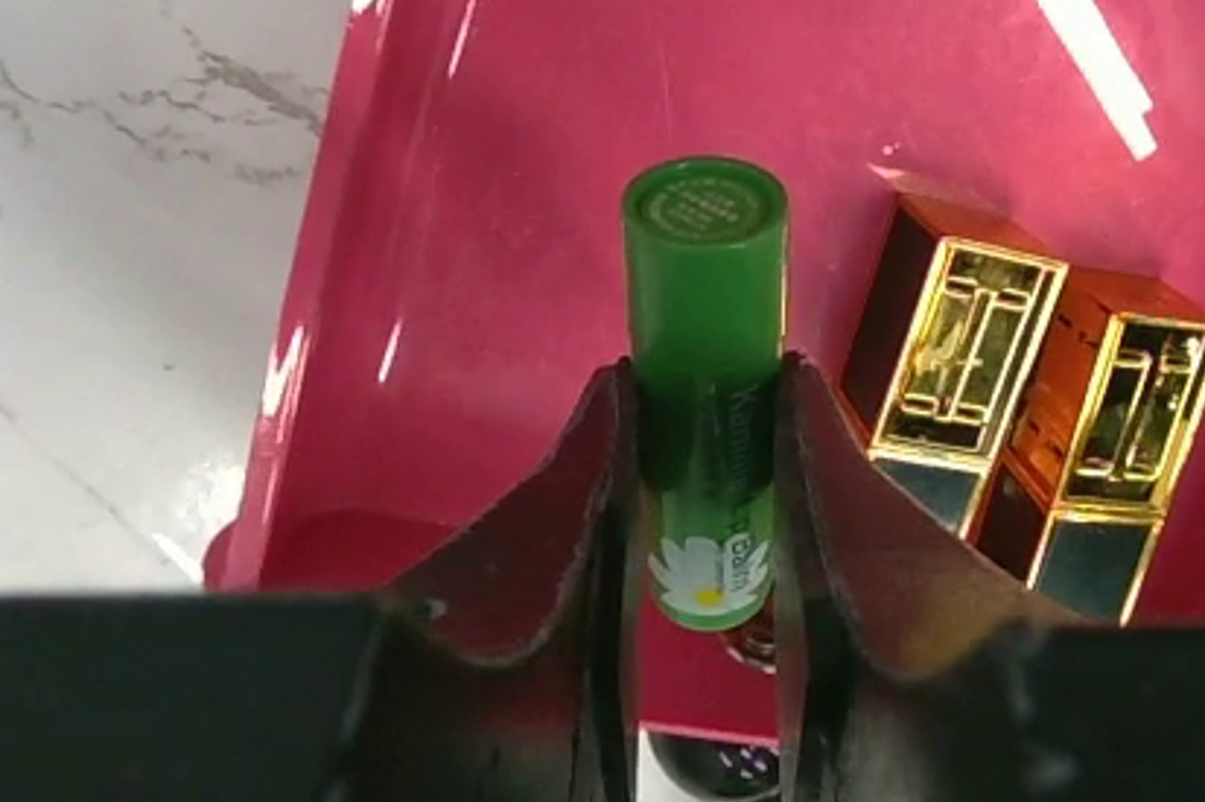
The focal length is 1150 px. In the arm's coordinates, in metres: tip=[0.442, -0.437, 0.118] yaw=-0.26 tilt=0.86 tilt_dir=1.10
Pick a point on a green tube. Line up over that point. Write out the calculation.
Green tube: at (707, 333)
Where the gripper would land: (715, 389)
Gap right in the picture ≈ -0.007 m
Gap up in the picture ≈ 0.010 m
Picture right, in the arm's axes = (cos(yaw), sin(yaw)) = (cos(-0.26), sin(-0.26)) = (0.966, -0.257)
Picture up, in the arm's axes = (-sin(yaw), cos(yaw)) = (0.257, 0.966)
Move = gap right × picture right + gap up × picture up = -0.007 × (0.966, -0.257) + 0.010 × (0.257, 0.966) = (-0.004, 0.011) m
New position = tip + move = (0.442, -0.437) + (-0.004, 0.011) = (0.438, -0.426) m
Length of the move = √((-0.004)² + 0.011²) = 0.012 m
Already lined up (within 0.02 m)? 0.012 < 0.02, so yes
